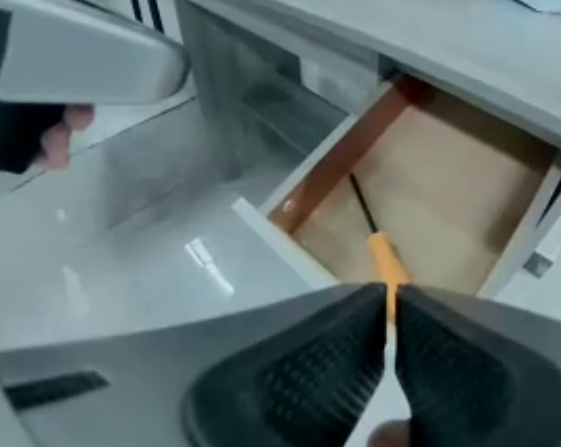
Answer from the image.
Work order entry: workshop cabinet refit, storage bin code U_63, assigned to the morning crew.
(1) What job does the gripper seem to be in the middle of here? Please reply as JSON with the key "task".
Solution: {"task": "picking up a tool from a drawer or putting it in"}
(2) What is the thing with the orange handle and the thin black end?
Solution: a screwdriver
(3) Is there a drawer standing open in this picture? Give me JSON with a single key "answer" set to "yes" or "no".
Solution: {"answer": "yes"}
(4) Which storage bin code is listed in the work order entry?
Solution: U_63
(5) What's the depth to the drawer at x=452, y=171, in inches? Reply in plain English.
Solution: Depth: 11.1in.
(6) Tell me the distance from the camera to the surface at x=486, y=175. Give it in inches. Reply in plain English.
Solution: Close to 10.5in.
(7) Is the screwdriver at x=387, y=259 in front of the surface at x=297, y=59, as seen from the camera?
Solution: yes
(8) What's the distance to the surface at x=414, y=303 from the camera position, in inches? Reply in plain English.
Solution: Looks like 3.9in.
